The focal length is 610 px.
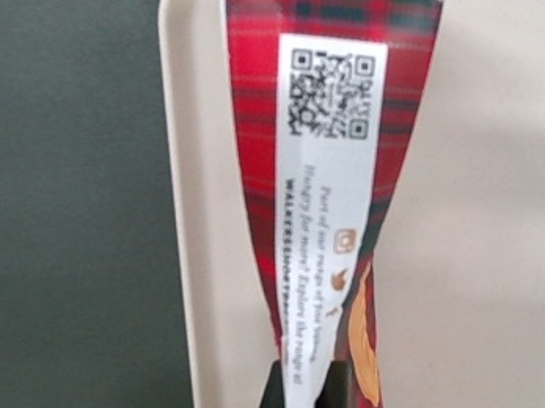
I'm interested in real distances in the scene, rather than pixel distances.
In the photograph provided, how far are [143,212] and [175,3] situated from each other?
0.081 m

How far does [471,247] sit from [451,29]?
0.088m

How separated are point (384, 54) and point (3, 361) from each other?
0.222 m

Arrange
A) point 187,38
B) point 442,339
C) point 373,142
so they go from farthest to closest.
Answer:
point 442,339 > point 187,38 > point 373,142

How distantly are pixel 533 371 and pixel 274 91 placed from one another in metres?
0.201

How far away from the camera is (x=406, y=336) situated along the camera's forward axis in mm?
253

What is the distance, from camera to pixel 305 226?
12.3 cm

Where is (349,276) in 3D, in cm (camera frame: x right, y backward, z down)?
(1.6, -12.6, 1.5)

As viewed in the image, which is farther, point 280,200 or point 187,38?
point 187,38

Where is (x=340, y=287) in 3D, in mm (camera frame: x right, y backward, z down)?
(14, -126, 17)

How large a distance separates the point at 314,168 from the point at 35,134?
0.525 feet

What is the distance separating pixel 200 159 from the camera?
242mm

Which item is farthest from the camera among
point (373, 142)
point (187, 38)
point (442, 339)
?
point (442, 339)

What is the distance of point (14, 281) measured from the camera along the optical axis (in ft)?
0.852

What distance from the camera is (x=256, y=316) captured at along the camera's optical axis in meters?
0.256

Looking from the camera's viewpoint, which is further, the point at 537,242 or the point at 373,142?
the point at 537,242

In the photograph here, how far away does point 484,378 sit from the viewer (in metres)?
0.257

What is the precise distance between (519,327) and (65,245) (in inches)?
7.50

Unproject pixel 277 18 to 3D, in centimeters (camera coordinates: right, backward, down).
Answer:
(0.1, -11.5, -3.5)

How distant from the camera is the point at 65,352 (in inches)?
10.47

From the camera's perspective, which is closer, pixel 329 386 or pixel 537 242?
pixel 329 386

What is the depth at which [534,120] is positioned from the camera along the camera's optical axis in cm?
23.0

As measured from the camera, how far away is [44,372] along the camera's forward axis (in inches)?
10.58
